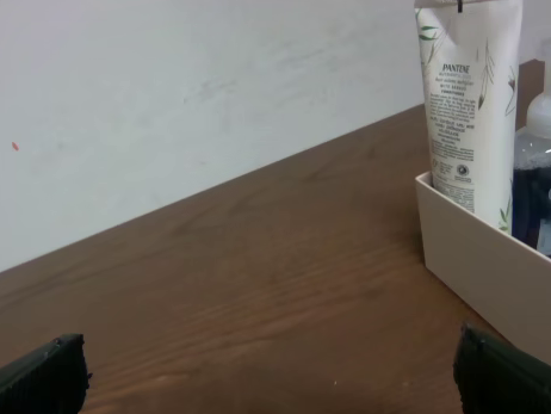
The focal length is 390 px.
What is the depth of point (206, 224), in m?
0.533
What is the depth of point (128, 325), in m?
0.405
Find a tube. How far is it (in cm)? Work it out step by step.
Position in the image: (468, 28)
Opposite edges: (427, 116), (515, 116)
Span in the image = 515 - 427 = 88 px
Physical span ~ 5.2 cm
Distance from the camera = focal length * physical span / span in the image = 390 * 5.2 / 88 = 23.0 cm
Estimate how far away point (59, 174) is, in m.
0.568
